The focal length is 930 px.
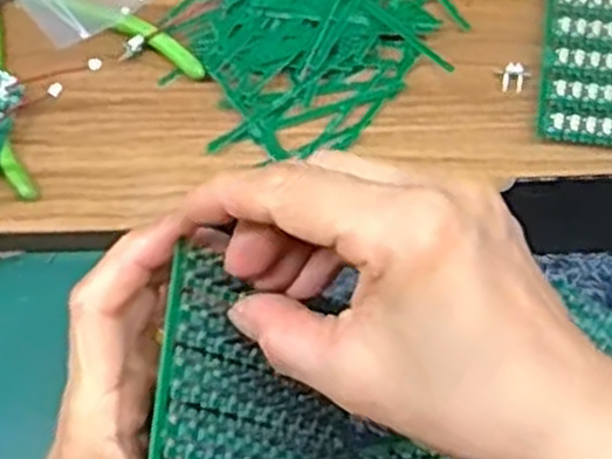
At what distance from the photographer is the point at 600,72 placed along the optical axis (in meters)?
0.43

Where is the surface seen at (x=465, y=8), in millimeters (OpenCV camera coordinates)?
(82, -113, 470)

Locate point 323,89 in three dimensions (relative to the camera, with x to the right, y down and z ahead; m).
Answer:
(0.010, -0.068, 0.453)

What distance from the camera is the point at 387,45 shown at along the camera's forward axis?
45.8 centimetres

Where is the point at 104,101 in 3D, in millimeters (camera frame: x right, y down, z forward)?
(-97, -63, 465)

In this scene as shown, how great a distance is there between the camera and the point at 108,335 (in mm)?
298

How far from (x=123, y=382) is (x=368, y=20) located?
0.773 ft

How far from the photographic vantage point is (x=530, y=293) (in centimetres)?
24.4

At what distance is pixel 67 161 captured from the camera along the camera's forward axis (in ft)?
1.50

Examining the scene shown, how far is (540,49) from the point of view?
0.45 meters

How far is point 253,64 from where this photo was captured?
0.46 metres

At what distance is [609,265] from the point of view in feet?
1.40

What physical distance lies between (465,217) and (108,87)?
10.86 inches

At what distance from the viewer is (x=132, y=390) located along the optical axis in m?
0.30
